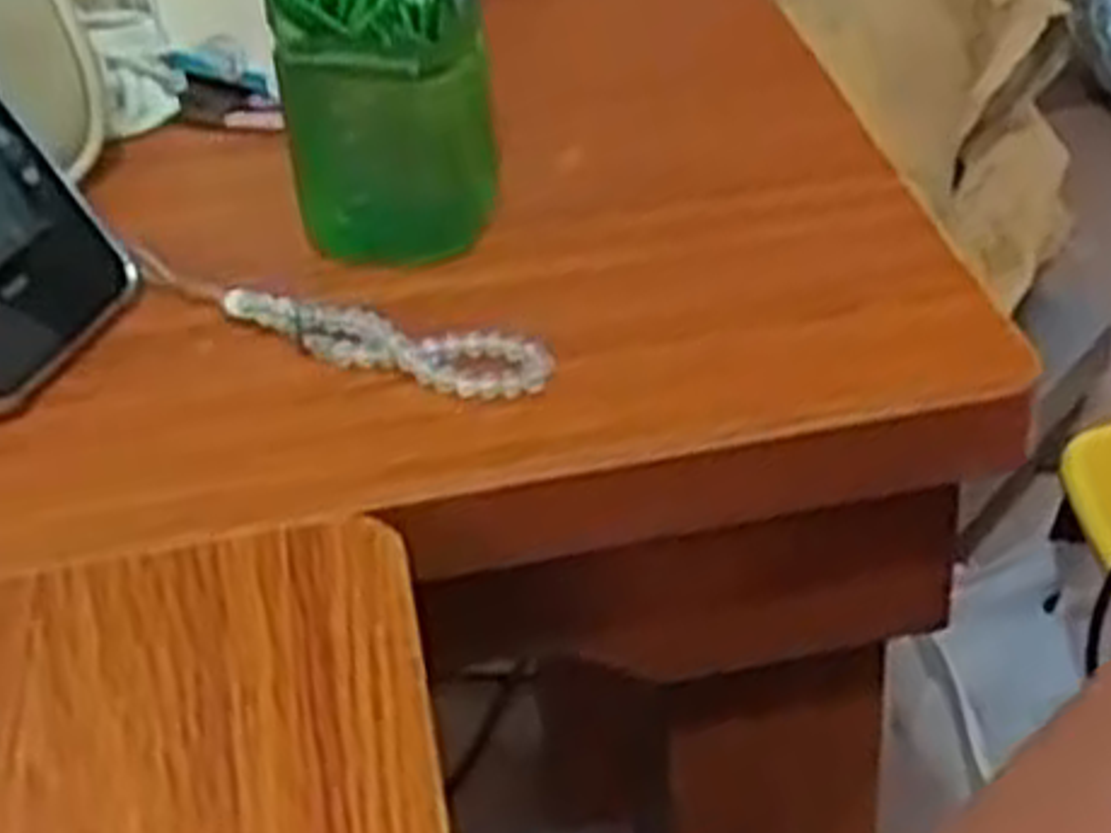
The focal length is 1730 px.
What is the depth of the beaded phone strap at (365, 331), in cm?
55.3
